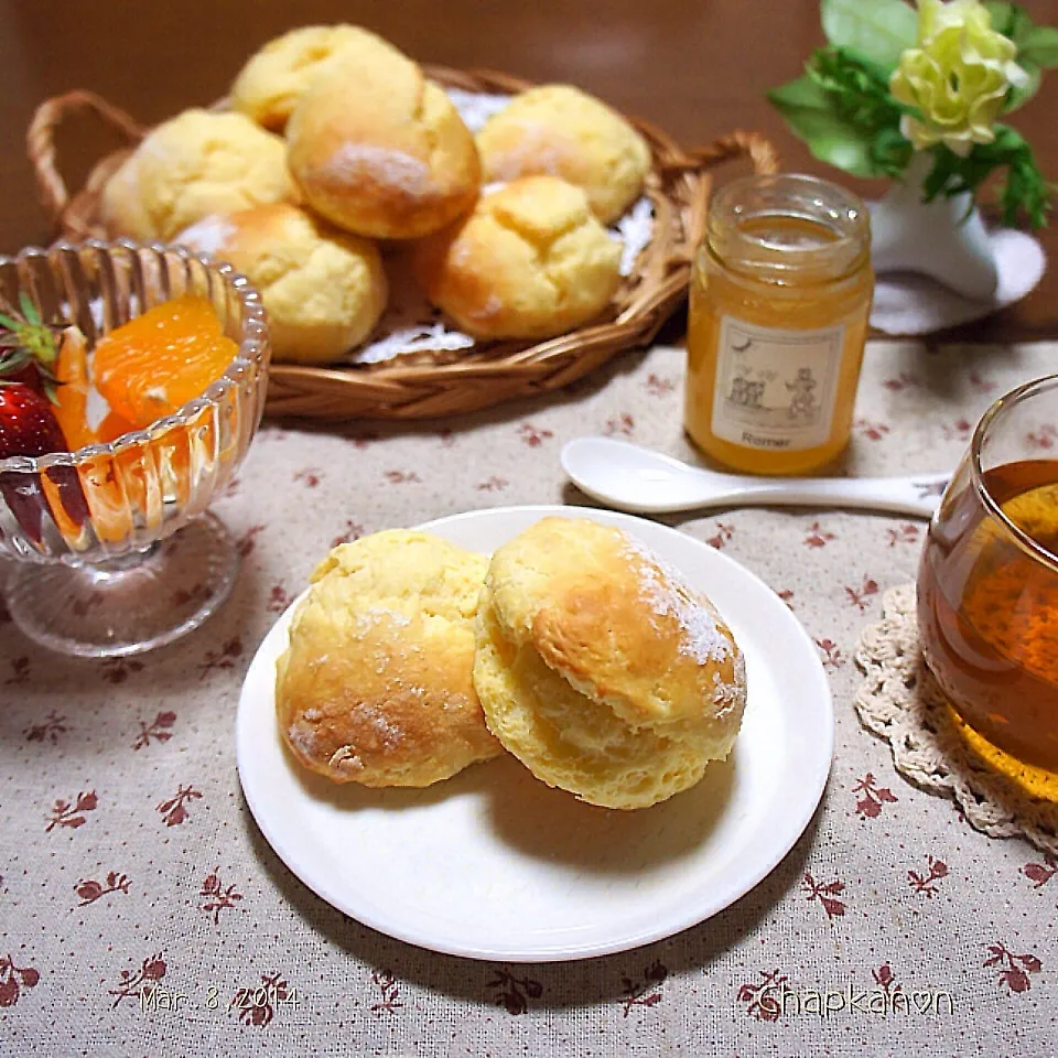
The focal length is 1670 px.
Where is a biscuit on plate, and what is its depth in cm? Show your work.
Location: (604, 666)
Opposite edges: (509, 542), (694, 783)
Size in the image = √((694 − 509)² + (783 − 542)²) = 304 px
Real size ≈ 8.0 cm
Distance = focal length × real size / size in the image = 1670 × 8.0 / 304 = 43.9 cm
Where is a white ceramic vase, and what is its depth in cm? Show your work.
Location: (932, 236)
Opposite edges: (883, 198), (995, 287)
Size in the image = √((995 − 883)² + (287 − 198)²) = 143 px
Real size ≈ 5.6 cm
Distance = focal length × real size / size in the image = 1670 × 5.6 / 143 = 65.4 cm
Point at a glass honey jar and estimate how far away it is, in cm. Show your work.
Location: (777, 324)
Opposite edges: (762, 472), (795, 176)
Size in the image = √((795 − 762)² + (472 − 176)²) = 298 px
Real size ≈ 9.9 cm
Distance = focal length × real size / size in the image = 1670 × 9.9 / 298 = 55.5 cm
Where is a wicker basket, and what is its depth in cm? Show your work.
Location: (484, 358)
Opposite edges: (60, 231), (682, 292)
Size in the image = √((682 − 60)² + (292 − 231)²) = 625 px
Real size ≈ 23.3 cm
Distance = focal length × real size / size in the image = 1670 × 23.3 / 625 = 62.3 cm
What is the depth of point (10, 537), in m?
0.495
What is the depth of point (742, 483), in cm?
56.9
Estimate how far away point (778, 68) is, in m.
0.830
